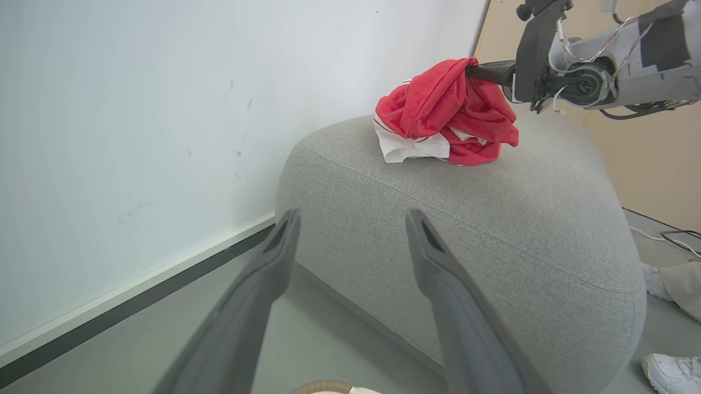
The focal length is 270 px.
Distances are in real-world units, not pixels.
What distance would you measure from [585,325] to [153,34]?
63.4 centimetres

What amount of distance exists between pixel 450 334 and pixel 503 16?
5.064 ft

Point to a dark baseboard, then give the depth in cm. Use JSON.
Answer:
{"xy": [136, 306], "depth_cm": 46.8}

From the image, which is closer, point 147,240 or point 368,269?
point 368,269

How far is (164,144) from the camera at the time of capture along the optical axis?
40.5 centimetres

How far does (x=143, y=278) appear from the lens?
45.7 centimetres

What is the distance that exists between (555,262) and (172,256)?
0.606 meters

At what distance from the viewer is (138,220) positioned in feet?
1.367

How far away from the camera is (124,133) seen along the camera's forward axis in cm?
35.6

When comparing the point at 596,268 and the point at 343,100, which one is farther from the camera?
the point at 343,100

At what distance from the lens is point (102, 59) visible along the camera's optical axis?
0.997ft

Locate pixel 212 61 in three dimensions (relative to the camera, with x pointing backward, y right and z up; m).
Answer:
(-0.409, -0.221, 0.235)

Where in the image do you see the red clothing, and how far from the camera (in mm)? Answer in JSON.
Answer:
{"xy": [446, 112], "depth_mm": 335}

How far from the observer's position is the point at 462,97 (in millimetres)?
336

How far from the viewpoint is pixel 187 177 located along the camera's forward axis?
45.4cm

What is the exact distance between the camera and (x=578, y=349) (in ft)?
0.907

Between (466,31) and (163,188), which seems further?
(466,31)

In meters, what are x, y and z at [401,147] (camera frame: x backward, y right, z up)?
(-0.372, 0.069, 0.087)

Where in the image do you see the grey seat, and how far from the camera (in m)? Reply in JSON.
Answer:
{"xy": [493, 218], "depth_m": 0.324}

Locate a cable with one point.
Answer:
(673, 243)

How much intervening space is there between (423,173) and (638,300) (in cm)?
28.2
